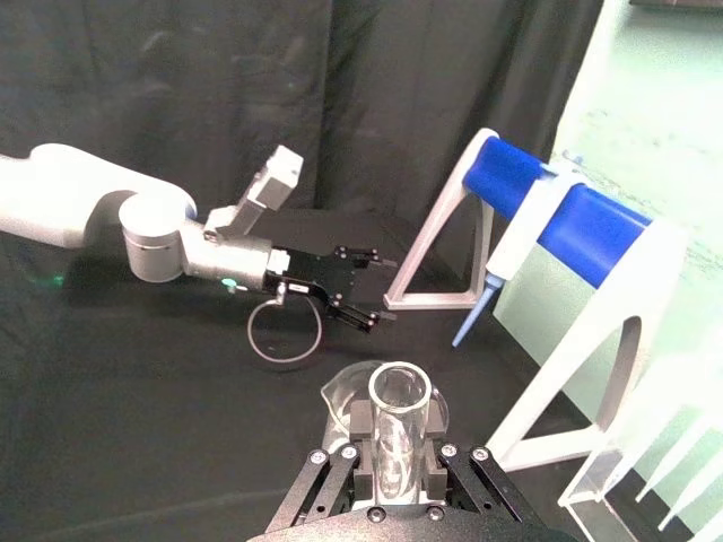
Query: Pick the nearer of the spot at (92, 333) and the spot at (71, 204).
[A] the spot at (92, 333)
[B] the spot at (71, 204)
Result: B
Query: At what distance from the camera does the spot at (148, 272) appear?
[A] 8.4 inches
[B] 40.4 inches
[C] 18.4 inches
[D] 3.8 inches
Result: C
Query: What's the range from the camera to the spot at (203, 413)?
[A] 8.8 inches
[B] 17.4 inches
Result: B
